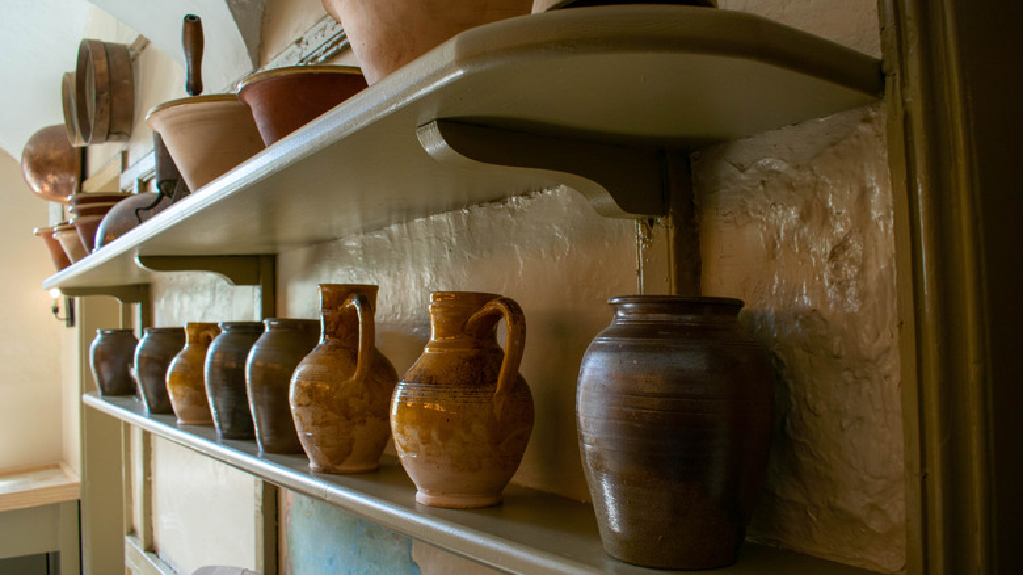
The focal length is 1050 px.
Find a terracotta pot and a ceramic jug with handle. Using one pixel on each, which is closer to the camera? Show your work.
Terracotta pot: pixel (673, 429), depth: about 120.2 cm
Ceramic jug with handle: pixel (464, 402), depth: about 149.4 cm
Comparison: 120.2 < 149.4
Closer to the camera: terracotta pot
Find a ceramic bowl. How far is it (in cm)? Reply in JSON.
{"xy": [297, 96], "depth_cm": 180.2}
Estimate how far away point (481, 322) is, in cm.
156.0
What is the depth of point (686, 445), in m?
1.199
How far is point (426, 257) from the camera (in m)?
2.015
